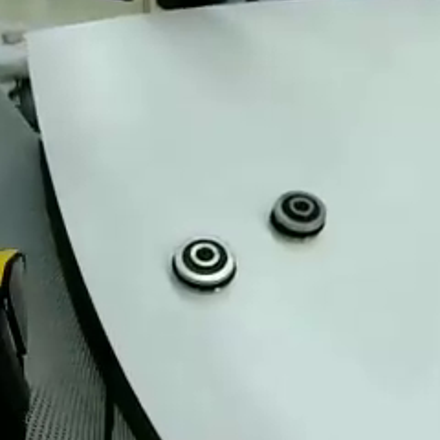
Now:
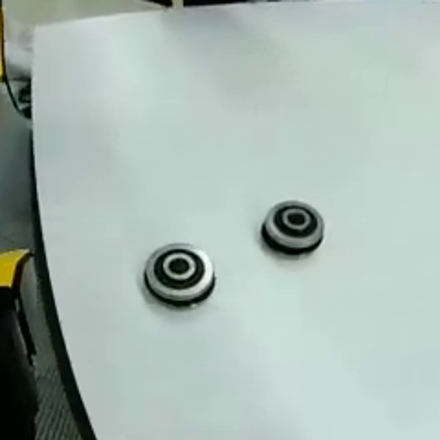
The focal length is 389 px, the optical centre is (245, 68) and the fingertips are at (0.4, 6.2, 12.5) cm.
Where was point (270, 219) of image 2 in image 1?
[278, 207]
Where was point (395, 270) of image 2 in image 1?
[391, 250]
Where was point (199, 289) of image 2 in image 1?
[223, 275]
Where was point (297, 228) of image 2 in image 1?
[303, 214]
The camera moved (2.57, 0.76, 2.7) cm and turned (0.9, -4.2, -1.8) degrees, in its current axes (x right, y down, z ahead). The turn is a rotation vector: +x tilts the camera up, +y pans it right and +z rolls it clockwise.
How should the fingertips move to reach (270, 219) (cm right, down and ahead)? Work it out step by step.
Same point in image 1: (278, 207)
Lens distortion: small
Corrected for the turn = (278, 207) rotated by (-0.9, 4.2, 1.8) degrees = (303, 217)
Shift in x = 303 − 270 = 33 px
Pixels from centre = 303 − 245 = 58 px
Depth = (focal length × move right − pixels from centre × move ahead) ÷ shift = (389 × 2.57 − 58 × 2.7) ÷ 33 = (999.73 − 156.6) ÷ 33 = 843.13 ÷ 33 = 25.5 cm
Right of the camera ≈ 1.7 cm
Down from the camera ≈ 10.4 cm
Offset = (right, down, depth) − fingertips = (1.7, 10.4, 25.5) − (0.4, 6.2, 12.5) = (1.3, 4.2, 13.0) cm
Between the fingers? no
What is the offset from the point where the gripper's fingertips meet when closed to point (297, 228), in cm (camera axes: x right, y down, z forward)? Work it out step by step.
Same point in image 1: (303, 214)
Lens distortion: significant, but it mostly cancels in the depth
Corrected for the turn = (303, 214) rotated by (-0.9, 4.2, 1.8) degrees = (328, 225)
Shift in x = 328 − 297 = 31 px
Pixels from centre = 328 − 245 = 83 px
Depth = (focal length × move right − pixels from centre × move ahead) ÷ shift = (389 × 2.57 − 83 × 2.7) ÷ 31 = (999.73 − 224.1) ÷ 31 = 775.63 ÷ 31 = 25.0 cm
Right of the camera ≈ 3.6 cm
Down from the camera ≈ 11.0 cm
Offset = (right, down, depth) − fingertips = (3.6, 11.0, 25.0) − (0.4, 6.2, 12.5) = (3.2, 4.8, 12.5) cm
Between the fingers? no
